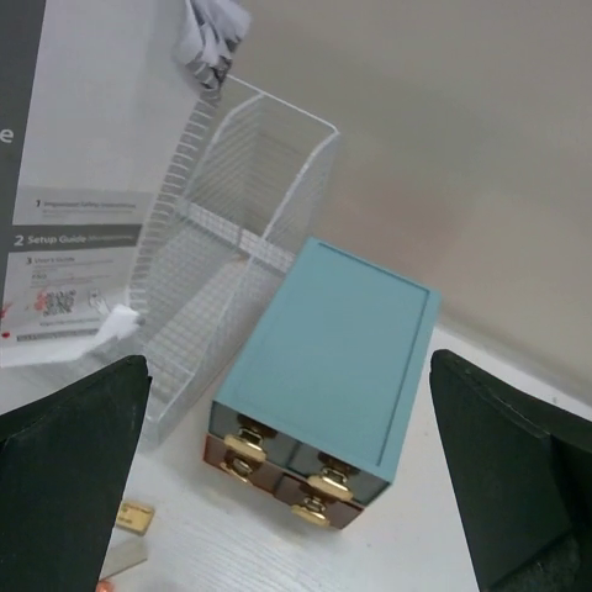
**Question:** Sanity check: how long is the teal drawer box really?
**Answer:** Roughly 9.5 inches

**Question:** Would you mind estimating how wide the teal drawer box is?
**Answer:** Roughly 6.4 inches

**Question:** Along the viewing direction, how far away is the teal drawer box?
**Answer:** Roughly 16.6 inches

